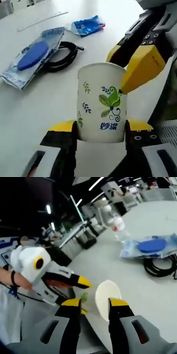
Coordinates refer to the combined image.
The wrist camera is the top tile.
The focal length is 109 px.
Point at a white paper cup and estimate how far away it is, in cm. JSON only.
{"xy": [101, 105], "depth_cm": 9.3}
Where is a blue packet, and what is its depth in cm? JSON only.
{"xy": [87, 27], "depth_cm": 36.8}
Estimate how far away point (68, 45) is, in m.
0.271
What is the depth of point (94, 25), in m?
0.380
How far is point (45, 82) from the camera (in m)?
0.204
